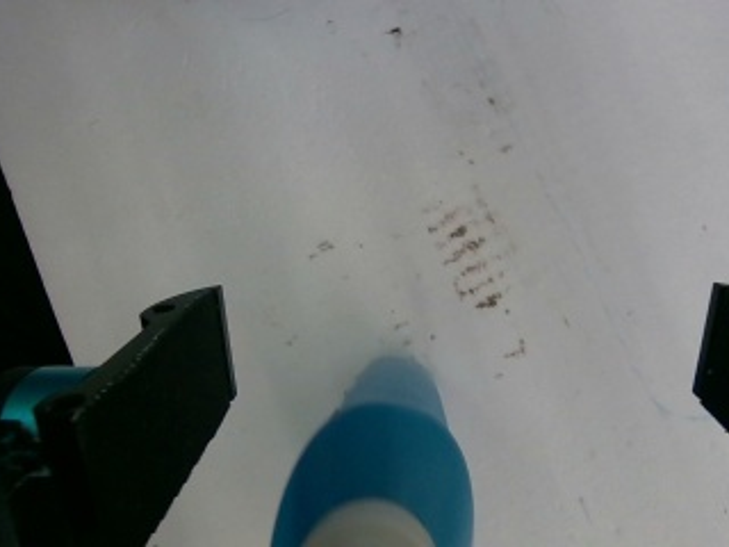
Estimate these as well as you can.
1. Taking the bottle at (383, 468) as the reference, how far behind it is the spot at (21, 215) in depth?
The spot at (21, 215) is 20.0 cm farther back.
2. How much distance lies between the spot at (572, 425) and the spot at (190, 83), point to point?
Approximately 31.5 cm.
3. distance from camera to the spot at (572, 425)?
The spot at (572, 425) sits about 28.0 cm away.
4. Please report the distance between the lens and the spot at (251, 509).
Roughly 29.0 cm from the viewpoint.
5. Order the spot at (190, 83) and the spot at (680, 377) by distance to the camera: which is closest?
Should be the spot at (680, 377).
